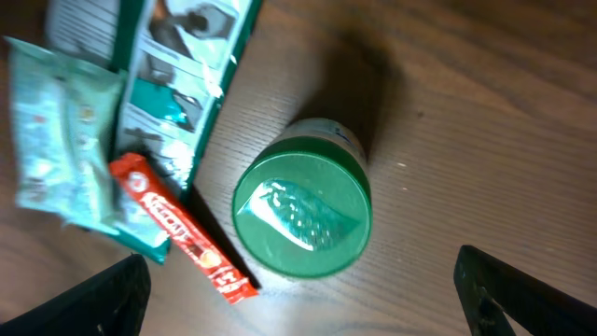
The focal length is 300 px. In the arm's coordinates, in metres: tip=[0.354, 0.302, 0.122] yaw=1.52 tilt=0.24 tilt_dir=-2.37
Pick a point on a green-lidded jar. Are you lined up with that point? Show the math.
Green-lidded jar: pixel (301, 200)
Going straight down, the gripper lands at: (313, 217)
Gap right in the picture ≈ -0.005 m
Gap up in the picture ≈ 0.009 m
Picture right, in the arm's axes = (cos(yaw), sin(yaw)) = (cos(1.52), sin(1.52)) = (0.051, 0.999)
Picture up, in the arm's axes = (-sin(yaw), cos(yaw)) = (-0.999, 0.051)
Move = gap right * picture right + gap up * picture up = -0.005 * (0.051, 0.999) + 0.009 * (-0.999, 0.051) = (-0.009, -0.005) m
Goal = tip + move = (0.354, 0.302) + (-0.009, -0.005) = (0.345, 0.297) m
Length of the move = sqrt((-0.009)^2 + (-0.005)^2) = 0.010 m
Lined up (within 0.02 m)? 0.010 < 0.02, so yes
